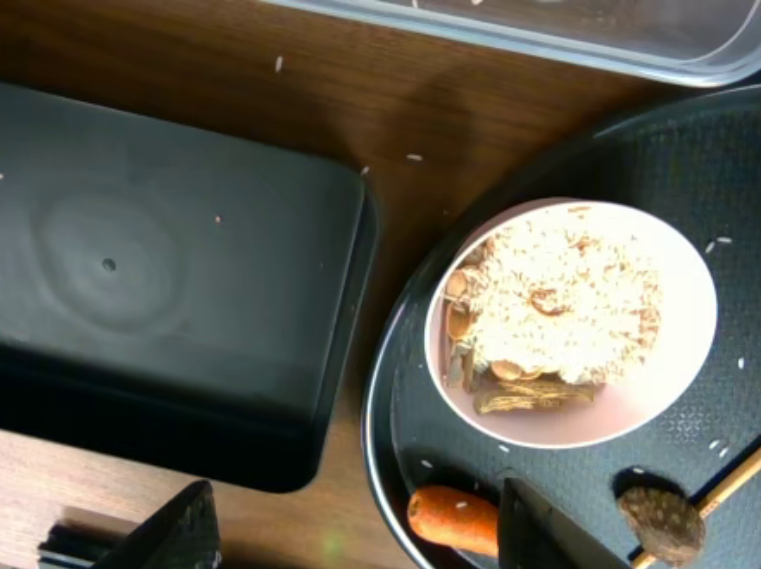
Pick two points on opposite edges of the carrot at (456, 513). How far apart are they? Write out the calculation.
Actual size ≈ 3.1 cm
Edge pixels: (449, 546), (462, 492)
Size in the image = √((462 − 449)² + (546 − 492)²) = 56 px
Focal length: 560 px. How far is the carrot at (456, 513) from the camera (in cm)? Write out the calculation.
Distance = focal length × actual size / size in the image = 560 × 3.1 / 56 = 31.0 cm
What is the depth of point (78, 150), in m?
0.27
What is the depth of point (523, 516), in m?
0.08
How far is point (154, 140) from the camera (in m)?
0.26
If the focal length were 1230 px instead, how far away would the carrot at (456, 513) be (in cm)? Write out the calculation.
Distance = focal length × actual size / size in the image = 1230 × 3.1 / 56 = 68.1 cm
